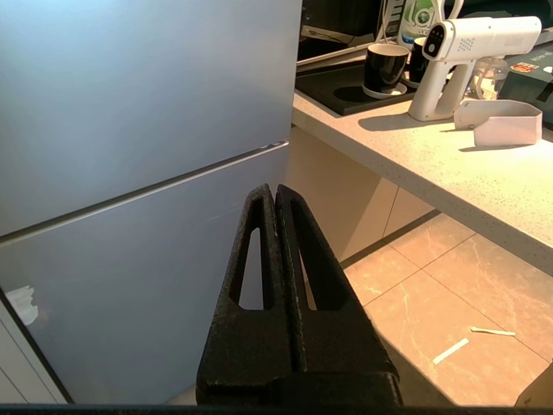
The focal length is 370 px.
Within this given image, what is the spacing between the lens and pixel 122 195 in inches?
25.28

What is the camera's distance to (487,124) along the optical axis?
2.262ft

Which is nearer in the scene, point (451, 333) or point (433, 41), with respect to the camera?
point (433, 41)

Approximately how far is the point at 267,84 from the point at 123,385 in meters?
0.817

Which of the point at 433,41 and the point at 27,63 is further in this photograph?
the point at 433,41

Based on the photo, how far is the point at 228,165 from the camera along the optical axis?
75.4cm

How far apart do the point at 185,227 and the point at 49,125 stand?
13.29 inches

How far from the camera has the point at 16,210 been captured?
529mm

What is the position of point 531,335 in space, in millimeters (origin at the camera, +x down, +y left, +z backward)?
(467, -922, -1444)

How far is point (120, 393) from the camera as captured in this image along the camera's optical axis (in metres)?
0.941

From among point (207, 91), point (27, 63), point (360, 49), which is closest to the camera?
point (27, 63)

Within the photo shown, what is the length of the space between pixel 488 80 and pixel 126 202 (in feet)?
2.442

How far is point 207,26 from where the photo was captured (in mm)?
563

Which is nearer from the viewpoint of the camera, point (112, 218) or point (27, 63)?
point (27, 63)

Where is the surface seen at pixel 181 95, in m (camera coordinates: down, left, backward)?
(-0.184, 0.157, -0.600)

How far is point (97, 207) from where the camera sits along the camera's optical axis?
621 mm

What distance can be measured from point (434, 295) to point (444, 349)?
0.782ft

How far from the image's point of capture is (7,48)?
421 millimetres

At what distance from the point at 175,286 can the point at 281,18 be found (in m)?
0.596

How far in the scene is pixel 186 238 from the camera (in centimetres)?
78.5

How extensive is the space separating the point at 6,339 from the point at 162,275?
0.353 meters

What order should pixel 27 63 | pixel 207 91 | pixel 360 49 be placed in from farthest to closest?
1. pixel 360 49
2. pixel 207 91
3. pixel 27 63

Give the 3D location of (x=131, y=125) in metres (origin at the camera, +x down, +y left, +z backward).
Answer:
(-0.131, 0.231, -0.573)
